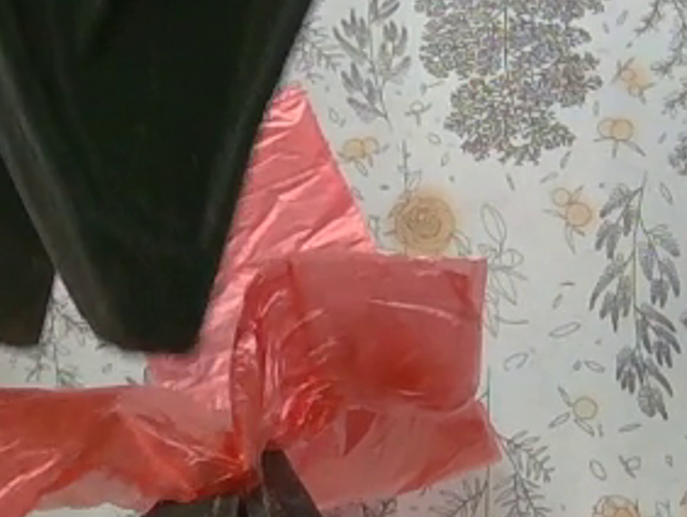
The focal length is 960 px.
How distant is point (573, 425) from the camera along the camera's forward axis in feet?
1.284

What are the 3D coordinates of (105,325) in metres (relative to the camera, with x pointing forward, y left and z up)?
(0.107, 0.027, -0.008)

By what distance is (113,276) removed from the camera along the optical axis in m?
0.103

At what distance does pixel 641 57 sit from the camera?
46.9 centimetres

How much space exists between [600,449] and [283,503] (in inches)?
11.89

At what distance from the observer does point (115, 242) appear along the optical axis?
103mm

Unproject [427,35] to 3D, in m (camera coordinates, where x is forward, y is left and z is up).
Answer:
(0.487, -0.040, 0.108)

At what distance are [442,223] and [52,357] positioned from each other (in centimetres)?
18.8

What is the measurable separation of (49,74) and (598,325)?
0.345m

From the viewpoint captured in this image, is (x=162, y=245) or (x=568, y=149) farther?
(x=568, y=149)

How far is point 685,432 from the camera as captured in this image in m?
0.386

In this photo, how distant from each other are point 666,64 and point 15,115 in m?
0.416

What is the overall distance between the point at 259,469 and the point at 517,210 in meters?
0.330

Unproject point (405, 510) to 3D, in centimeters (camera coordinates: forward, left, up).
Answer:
(38.1, -2.5, -10.2)

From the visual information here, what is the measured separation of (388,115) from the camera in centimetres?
46.8

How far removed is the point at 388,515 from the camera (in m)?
0.381

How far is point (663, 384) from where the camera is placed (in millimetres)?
396

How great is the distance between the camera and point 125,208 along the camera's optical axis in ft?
0.338

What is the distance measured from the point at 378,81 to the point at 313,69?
34 mm
